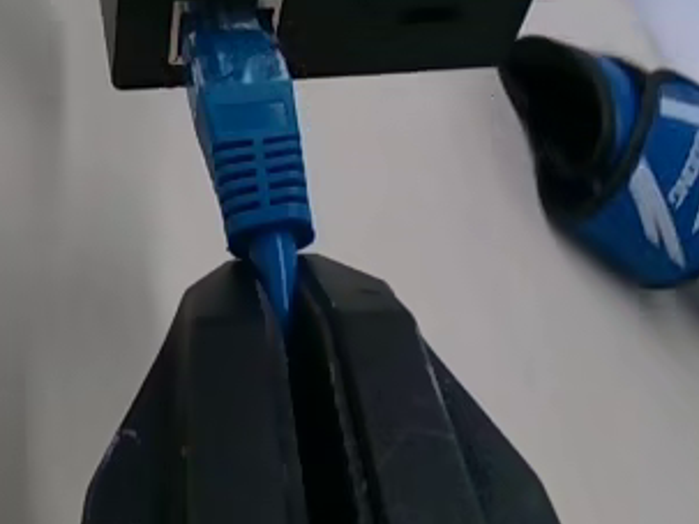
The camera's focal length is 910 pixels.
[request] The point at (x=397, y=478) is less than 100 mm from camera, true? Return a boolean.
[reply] true
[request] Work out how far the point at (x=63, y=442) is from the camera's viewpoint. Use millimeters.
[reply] ~176 mm
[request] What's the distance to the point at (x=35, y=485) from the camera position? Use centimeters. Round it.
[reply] ~17 cm
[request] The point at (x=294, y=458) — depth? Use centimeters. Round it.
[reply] ~7 cm
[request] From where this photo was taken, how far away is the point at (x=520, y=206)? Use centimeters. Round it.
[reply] ~42 cm
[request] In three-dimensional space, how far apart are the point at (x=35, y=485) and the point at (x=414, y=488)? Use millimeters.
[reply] ~122 mm
